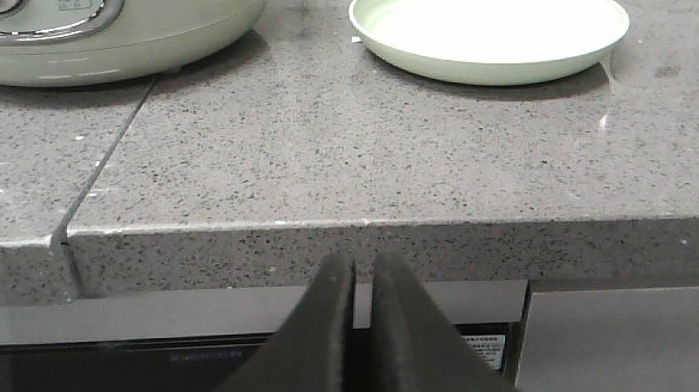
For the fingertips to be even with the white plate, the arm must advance 36.8 cm.
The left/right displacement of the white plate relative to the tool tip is 9.0 cm to the right.
